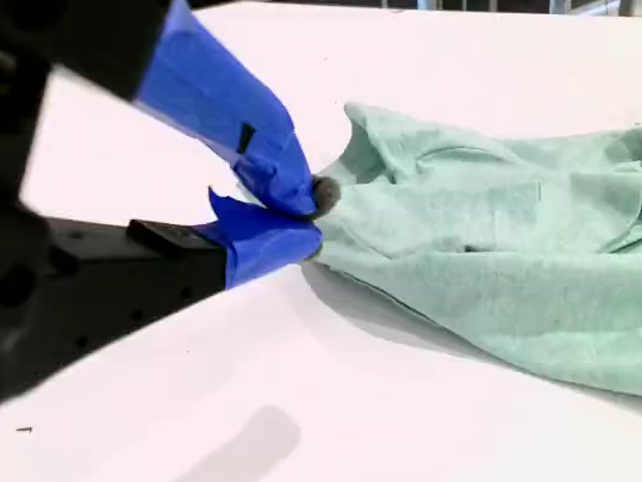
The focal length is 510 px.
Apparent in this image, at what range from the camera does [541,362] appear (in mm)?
142

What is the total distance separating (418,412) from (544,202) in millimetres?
97

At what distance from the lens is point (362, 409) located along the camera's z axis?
0.144 meters

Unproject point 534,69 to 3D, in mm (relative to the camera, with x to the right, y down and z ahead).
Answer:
(177, -156, 415)

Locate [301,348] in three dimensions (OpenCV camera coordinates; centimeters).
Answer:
(-0.6, 3.9, 17.0)

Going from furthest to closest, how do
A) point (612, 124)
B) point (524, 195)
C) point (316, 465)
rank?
point (612, 124) → point (524, 195) → point (316, 465)

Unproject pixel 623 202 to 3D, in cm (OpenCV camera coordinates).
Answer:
(10.6, -1.5, 17.3)

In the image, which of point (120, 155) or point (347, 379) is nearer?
point (347, 379)

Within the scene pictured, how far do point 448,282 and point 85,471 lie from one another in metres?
0.113

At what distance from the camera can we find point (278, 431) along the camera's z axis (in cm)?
14.3

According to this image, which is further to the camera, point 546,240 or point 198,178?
point 198,178

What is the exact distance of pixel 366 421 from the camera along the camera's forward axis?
140 mm

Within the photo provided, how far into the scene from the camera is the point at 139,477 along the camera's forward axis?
139 mm

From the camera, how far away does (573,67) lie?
1.319 ft

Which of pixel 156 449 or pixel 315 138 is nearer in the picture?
pixel 156 449

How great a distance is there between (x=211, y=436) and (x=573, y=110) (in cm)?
30.1

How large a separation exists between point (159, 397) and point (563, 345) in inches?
4.76

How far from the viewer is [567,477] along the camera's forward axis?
11.6 cm

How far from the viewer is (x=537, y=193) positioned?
0.185 m

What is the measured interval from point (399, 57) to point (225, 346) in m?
0.443

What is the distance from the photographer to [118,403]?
0.164m

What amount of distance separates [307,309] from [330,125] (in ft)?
0.706

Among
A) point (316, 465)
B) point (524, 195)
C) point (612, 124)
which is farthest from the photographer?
point (612, 124)
